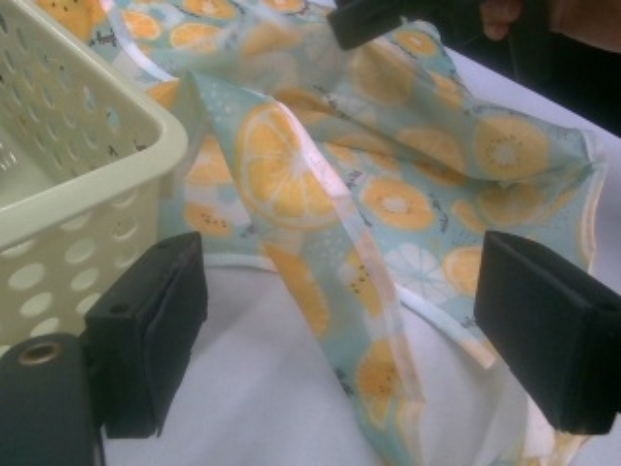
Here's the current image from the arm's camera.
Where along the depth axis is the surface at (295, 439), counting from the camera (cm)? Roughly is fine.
15
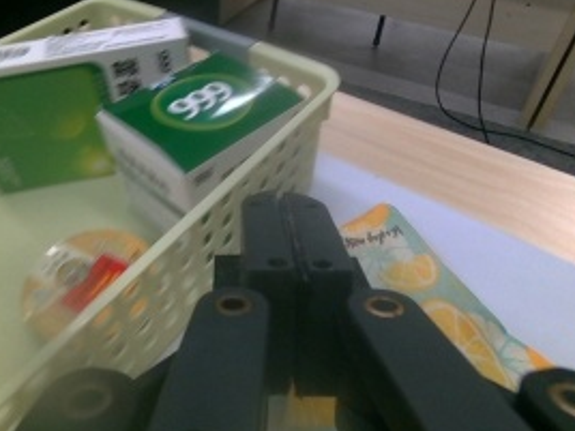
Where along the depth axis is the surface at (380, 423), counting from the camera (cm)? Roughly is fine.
6
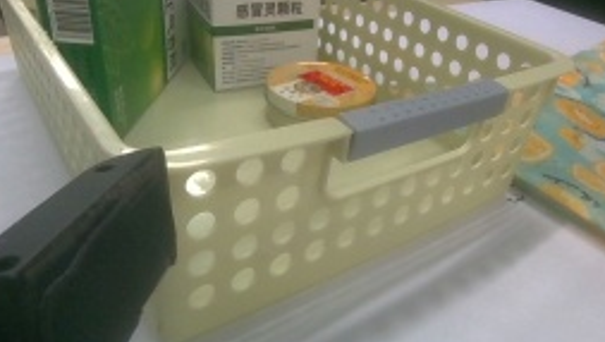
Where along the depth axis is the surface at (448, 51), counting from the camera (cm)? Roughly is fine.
29
